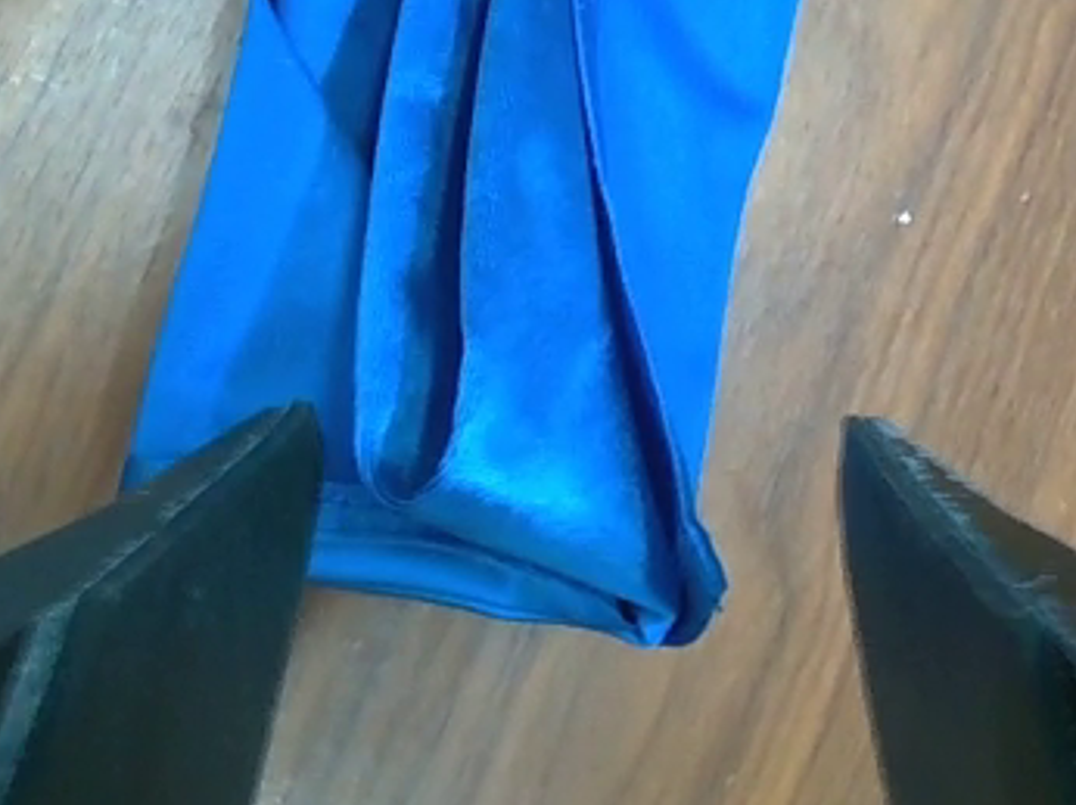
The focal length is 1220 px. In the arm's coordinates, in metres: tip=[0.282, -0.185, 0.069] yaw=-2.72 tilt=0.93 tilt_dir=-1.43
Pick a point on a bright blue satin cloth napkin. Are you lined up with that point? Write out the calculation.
Bright blue satin cloth napkin: pixel (520, 23)
Going straight down, the gripper lands at: (526, 423)
Gap right in the picture ≈ 0.003 m
Gap up in the picture ≈ 0.059 m
Picture right, in the arm's axes = (cos(yaw), sin(yaw)) = (cos(-2.72), sin(-2.72)) = (-0.912, -0.409)
Picture up, in the arm's axes = (-sin(yaw), cos(yaw)) = (0.409, -0.912)
Move = gap right × picture right + gap up × picture up = 0.003 × (-0.912, -0.409) + 0.059 × (0.409, -0.912) = (0.021, -0.055) m
Goal = tip + move = (0.282, -0.185) + (0.021, -0.055) = (0.303, -0.240) m
Distance to move = √(0.021² + (-0.055)²) = 0.059 m
Lined up (within 0.02 m)? 0.059 ≥ 0.02, so no
